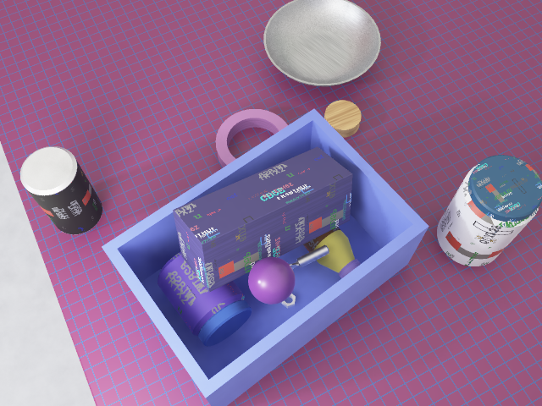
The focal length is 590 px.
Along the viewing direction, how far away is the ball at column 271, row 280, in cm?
62.7

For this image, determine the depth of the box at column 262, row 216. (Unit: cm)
62.6

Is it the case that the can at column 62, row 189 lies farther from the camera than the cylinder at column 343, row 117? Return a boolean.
false

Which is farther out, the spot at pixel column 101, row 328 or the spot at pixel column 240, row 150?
spot at pixel column 240, row 150

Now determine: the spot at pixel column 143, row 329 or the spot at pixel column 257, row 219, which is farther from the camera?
spot at pixel column 143, row 329

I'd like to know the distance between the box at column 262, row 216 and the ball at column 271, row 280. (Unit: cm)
6.8

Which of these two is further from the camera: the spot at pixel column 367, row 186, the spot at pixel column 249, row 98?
spot at pixel column 249, row 98

